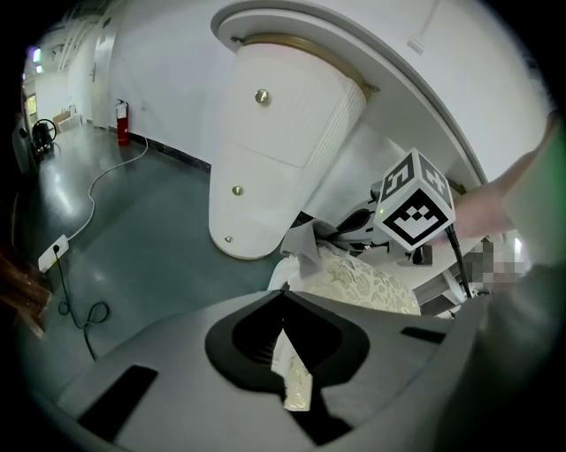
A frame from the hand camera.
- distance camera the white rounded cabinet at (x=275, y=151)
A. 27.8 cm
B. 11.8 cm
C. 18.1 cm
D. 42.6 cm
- A. 27.8 cm
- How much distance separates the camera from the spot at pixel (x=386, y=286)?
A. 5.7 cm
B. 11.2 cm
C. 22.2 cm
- C. 22.2 cm
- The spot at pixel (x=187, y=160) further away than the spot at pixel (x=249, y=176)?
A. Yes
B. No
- A. Yes
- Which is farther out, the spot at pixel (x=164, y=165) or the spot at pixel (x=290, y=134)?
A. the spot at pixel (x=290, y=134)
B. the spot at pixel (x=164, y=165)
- B. the spot at pixel (x=164, y=165)
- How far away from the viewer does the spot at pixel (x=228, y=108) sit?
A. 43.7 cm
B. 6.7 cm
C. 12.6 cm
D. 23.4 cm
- D. 23.4 cm
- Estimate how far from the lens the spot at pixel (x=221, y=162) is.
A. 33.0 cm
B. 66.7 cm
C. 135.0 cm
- A. 33.0 cm
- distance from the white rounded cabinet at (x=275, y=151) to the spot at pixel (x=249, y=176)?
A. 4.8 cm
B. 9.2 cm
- B. 9.2 cm
